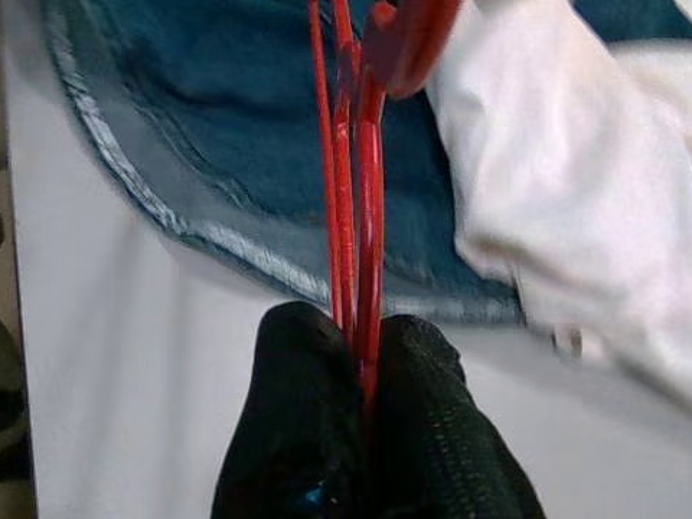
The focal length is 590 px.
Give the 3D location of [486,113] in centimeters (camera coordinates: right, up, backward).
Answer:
(6.4, 6.7, -27.7)

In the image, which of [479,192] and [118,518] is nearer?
[118,518]

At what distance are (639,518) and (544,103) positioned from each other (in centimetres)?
19.0

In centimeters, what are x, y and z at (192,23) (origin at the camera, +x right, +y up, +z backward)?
(-7.6, 11.6, -28.9)

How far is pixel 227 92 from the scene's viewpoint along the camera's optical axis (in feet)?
0.962

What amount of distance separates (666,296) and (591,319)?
0.032m

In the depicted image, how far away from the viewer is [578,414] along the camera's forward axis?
10.98 inches

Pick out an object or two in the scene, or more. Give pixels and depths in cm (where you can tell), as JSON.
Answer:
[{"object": "red hanger", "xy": [351, 202]}, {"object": "denim", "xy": [205, 159], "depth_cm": 28.1}, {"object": "white shirt", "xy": [593, 232], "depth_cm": 26.1}]

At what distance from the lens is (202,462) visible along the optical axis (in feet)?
0.687

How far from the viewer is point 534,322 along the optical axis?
0.284 m

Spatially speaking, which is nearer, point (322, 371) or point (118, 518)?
point (322, 371)

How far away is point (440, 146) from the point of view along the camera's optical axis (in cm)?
31.1

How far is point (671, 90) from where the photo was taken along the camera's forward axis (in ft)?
1.036

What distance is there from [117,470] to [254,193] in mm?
137

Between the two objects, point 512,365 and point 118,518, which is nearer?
point 118,518

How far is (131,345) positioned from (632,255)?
0.702 ft

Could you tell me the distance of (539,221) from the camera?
26.3cm

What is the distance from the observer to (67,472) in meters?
0.192
